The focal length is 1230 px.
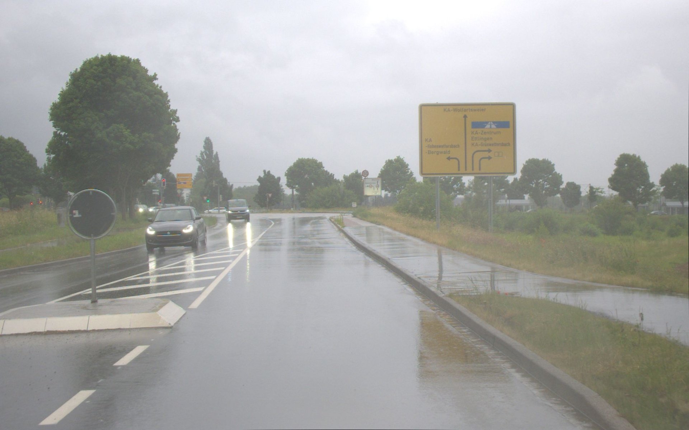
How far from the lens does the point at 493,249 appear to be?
102ft

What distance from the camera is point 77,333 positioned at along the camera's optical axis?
14525 millimetres

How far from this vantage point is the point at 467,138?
4584 centimetres

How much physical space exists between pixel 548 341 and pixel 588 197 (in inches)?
1311

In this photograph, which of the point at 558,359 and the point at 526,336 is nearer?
the point at 558,359

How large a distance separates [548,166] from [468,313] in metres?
30.5

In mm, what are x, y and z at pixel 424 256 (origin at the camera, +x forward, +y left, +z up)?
(46032, -3090, -1717)

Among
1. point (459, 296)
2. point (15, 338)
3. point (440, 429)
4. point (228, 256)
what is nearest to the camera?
point (15, 338)

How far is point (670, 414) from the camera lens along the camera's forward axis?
837 centimetres

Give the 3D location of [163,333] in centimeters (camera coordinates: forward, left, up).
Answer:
(1452, 211, -144)

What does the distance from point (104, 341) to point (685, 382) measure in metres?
7.63

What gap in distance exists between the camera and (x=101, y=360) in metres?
14.6

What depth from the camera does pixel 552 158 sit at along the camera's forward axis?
150 ft

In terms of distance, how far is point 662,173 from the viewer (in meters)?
44.8

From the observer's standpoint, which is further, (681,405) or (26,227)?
(26,227)

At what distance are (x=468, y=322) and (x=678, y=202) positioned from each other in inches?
1214

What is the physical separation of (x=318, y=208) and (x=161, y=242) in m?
6.72

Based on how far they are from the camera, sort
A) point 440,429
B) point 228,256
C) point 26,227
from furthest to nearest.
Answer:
point 26,227 > point 440,429 > point 228,256

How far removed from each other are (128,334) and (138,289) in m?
7.79

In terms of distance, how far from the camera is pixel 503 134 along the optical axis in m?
45.8

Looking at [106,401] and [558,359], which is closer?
[106,401]

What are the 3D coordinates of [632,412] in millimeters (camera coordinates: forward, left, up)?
(8654, -2039, -1410)

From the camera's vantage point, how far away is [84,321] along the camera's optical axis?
14664 millimetres
